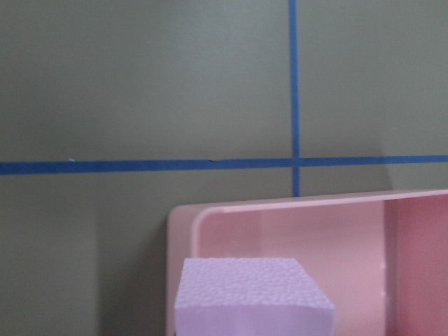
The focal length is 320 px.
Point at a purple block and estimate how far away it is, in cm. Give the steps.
Position in the image: (229, 297)
Edges: (176, 296), (325, 296)
Size in pixels = 325 - 176 = 149 px
Actual size ≈ 5.0 cm
Depth = focal length × actual size / size in pixels = 320 × 5.0 / 149 = 10.7 cm
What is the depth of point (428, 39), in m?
0.448
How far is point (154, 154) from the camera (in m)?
0.298
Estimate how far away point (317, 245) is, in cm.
37.0
